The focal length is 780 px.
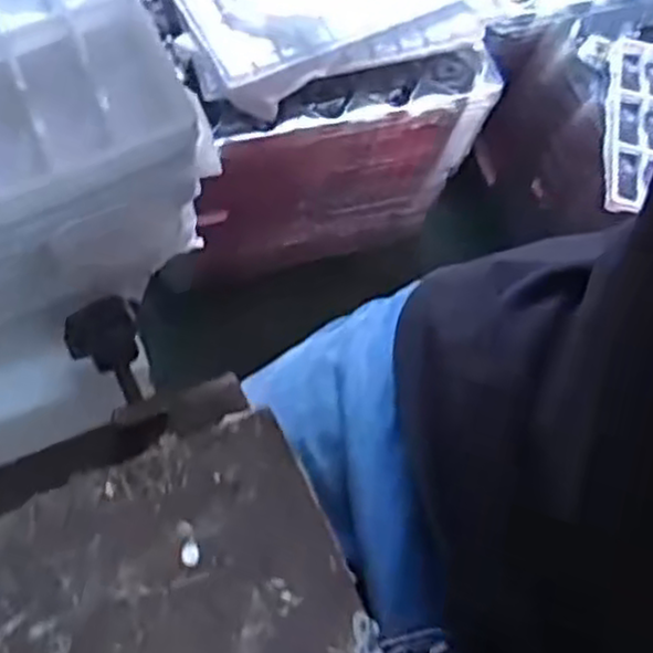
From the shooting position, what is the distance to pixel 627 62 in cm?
96.5

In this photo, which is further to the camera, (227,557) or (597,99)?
(597,99)

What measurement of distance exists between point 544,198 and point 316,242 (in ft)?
0.949

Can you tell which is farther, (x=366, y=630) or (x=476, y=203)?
(x=476, y=203)

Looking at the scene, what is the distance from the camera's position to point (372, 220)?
1.078 m

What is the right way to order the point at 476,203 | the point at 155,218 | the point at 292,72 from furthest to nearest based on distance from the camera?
the point at 476,203
the point at 292,72
the point at 155,218

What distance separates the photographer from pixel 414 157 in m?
0.967

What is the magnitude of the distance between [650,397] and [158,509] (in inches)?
12.11

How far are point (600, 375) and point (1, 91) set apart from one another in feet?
1.191

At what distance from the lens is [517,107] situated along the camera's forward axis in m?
1.109

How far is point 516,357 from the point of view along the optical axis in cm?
49.2

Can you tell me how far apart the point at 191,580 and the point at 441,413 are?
0.749 ft

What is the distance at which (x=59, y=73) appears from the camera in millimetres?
330

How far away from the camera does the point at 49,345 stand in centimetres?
37.4

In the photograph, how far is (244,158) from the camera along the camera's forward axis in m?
0.821

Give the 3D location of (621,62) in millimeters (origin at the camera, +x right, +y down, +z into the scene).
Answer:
(328, -310, 966)

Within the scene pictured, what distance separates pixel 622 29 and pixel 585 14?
2.04 inches

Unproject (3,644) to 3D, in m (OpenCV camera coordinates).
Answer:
(-0.114, 0.112, 0.271)

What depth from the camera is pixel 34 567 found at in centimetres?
28.1

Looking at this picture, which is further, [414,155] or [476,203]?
[476,203]

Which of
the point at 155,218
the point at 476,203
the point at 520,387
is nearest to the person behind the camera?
the point at 155,218

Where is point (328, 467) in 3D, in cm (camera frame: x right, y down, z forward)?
(-0.3, 8.5, 50.9)

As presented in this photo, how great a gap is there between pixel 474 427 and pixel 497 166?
752 mm
